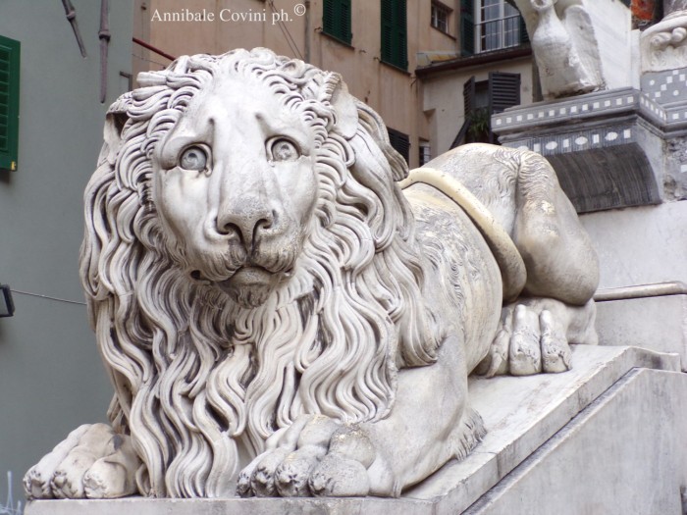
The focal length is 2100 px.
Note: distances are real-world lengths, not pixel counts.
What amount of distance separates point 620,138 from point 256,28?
761 inches

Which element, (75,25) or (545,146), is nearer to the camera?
(545,146)

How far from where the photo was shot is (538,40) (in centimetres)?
1124

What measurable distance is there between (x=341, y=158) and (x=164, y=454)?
3.04 ft

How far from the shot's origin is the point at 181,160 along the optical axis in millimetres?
5292

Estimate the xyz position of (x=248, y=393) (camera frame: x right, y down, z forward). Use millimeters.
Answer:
(-244, 352, 5425)

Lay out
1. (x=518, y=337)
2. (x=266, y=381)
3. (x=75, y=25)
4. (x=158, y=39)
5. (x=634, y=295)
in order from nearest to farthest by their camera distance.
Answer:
1. (x=266, y=381)
2. (x=518, y=337)
3. (x=634, y=295)
4. (x=75, y=25)
5. (x=158, y=39)

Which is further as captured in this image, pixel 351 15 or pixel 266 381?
pixel 351 15

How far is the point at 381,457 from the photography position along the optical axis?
526 centimetres

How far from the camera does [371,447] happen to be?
5204 millimetres

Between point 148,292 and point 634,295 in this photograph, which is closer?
point 148,292

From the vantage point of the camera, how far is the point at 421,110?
41942mm

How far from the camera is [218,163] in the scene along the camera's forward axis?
5.17 m

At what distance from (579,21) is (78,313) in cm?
890

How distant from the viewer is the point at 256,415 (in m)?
5.39

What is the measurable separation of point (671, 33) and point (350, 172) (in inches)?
239

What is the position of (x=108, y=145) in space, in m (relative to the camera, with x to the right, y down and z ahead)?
(-0.64, -0.30, 5.73)

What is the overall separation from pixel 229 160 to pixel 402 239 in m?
0.91

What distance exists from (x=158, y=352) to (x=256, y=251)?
0.63 metres

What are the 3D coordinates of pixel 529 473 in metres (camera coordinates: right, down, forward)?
(0.55, 0.64, 6.24)

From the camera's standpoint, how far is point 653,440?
26.0ft

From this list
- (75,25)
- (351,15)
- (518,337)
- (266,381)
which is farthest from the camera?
(351,15)

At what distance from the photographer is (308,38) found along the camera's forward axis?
1280 inches
